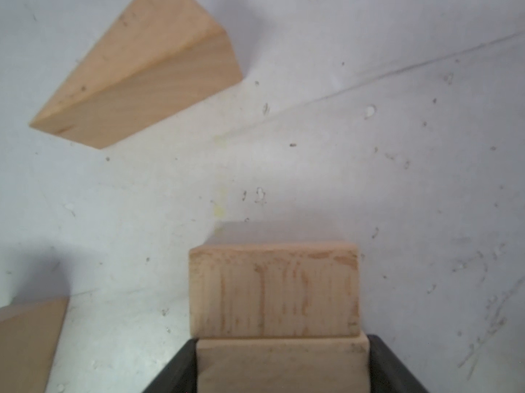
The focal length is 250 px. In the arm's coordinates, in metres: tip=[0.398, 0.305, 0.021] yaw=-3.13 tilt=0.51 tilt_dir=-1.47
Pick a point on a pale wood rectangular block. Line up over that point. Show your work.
Pale wood rectangular block: pixel (283, 383)
Going straight down, the gripper lands at: (282, 352)
Error right in the image ≈ 0.002 m
Error up in the image ≈ -0.002 m
Image right, in the arm's axes = (cos(yaw), sin(yaw)) = (cos(-3.13), sin(-3.13)) = (-1.000, -0.012)
Image up, in the arm's axes = (-sin(yaw), cos(yaw)) = (0.012, -1.000)
Move = error right × image right + error up × image up = 0.002 × (-1.000, -0.012) + (-0.002) × (0.012, -1.000) = (-0.002, 0.002) m
New position = tip + move = (0.398, 0.305) + (-0.002, 0.002) = (0.396, 0.307) m
Length of the move = √((-0.002)² + 0.002²) = 0.003 m
Lined up before the move (within 0.02 m)? 0.003 < 0.02, so yes
